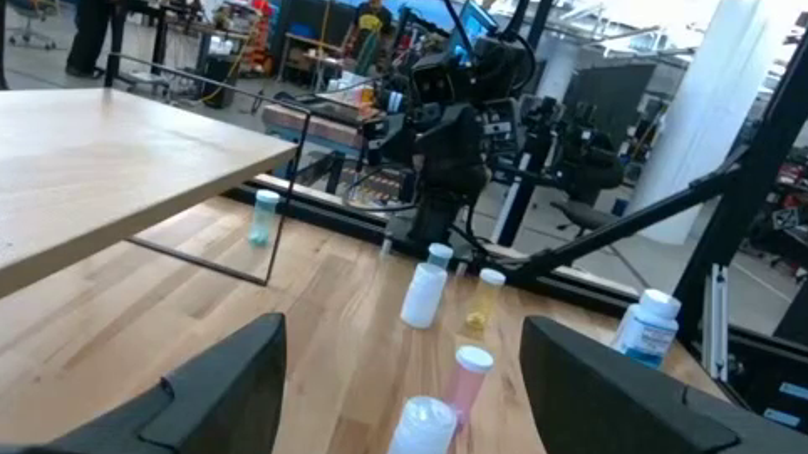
Q: Sideways move to line up with the small bottle seen at (x=423, y=434), please. Give it in centimetres. Roughly is fine.
A: 2 centimeters right
Q: Is the small bottle seen at (x=423, y=434) beyond where the jaws end up after a 30 centimeters advance along their pointing direction? Write 1 for yes and 0 for no.
A: 0
Q: Find the gripper-frame vertical offset from the pointing axis to the small bottle seen at (x=423, y=434). Give it in centimetres. Roughly is fine.
A: 15 centimeters down
